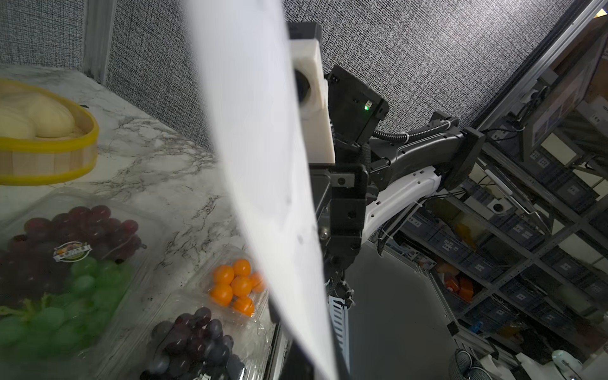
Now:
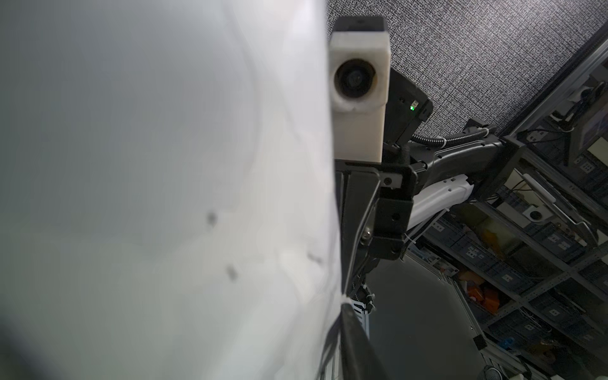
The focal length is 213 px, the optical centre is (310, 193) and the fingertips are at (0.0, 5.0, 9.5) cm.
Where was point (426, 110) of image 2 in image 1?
[382, 109]
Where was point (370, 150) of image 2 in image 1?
[322, 153]
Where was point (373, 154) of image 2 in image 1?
[326, 156]
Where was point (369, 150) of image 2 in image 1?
[321, 153]
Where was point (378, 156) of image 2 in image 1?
[331, 158]
